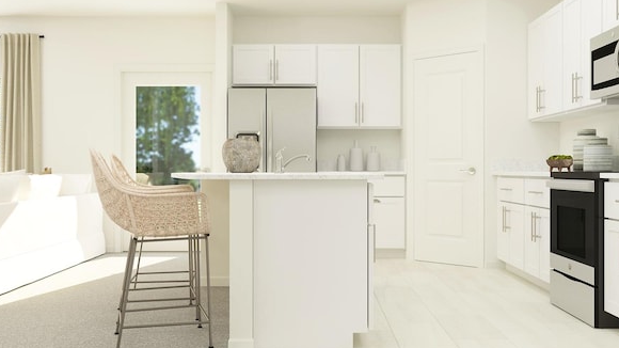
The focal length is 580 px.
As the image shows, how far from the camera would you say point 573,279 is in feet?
11.6

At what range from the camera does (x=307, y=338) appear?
2817mm

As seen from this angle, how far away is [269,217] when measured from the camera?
9.23 feet

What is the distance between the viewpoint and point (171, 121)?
6915 mm

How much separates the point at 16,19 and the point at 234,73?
9.03 feet

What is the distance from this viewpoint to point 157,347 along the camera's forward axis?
2946mm

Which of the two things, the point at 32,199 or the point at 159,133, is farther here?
the point at 159,133

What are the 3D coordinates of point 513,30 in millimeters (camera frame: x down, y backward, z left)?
(-1353, -5419, -1926)

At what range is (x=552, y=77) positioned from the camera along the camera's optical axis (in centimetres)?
476

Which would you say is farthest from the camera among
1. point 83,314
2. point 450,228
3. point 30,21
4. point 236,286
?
point 30,21

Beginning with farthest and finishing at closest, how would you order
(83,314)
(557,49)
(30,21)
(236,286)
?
(30,21) > (557,49) > (83,314) > (236,286)

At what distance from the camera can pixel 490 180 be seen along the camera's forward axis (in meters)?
5.40

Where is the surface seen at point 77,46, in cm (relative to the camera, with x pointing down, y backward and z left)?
(-150, -683, 273)

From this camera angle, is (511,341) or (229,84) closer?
(511,341)

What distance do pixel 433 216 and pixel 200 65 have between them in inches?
127

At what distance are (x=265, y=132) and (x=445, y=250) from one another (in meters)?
2.18

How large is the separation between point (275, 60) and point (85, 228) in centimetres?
266

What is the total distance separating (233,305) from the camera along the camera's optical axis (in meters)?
2.78

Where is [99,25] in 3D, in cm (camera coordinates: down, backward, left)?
(-175, -682, 246)

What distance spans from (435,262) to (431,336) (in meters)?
2.69

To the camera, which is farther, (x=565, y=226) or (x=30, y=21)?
(x=30, y=21)

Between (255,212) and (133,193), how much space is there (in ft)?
1.91

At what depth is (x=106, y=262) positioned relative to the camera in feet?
19.5
